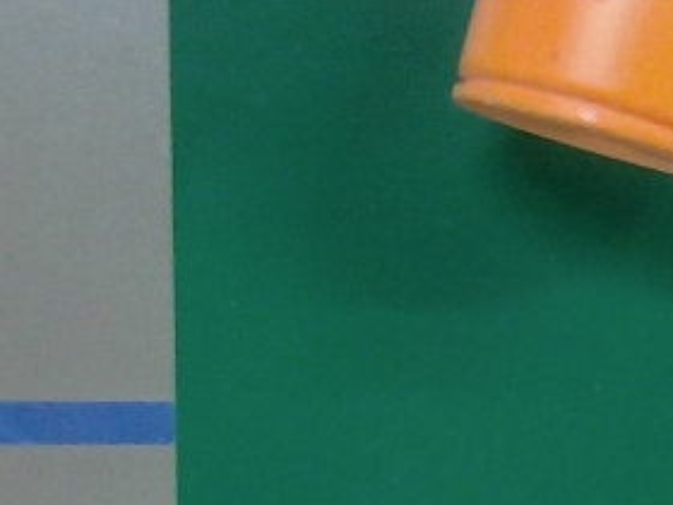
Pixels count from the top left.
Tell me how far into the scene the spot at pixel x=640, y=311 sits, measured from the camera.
6.8 inches
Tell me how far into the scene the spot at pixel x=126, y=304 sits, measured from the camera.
10.3 inches
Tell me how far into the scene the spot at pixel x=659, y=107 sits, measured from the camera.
5.4 inches
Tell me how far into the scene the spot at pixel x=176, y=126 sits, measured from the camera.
7.2 inches
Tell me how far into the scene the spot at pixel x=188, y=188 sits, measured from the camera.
7.2 inches
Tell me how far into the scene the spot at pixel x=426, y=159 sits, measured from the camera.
7.0 inches
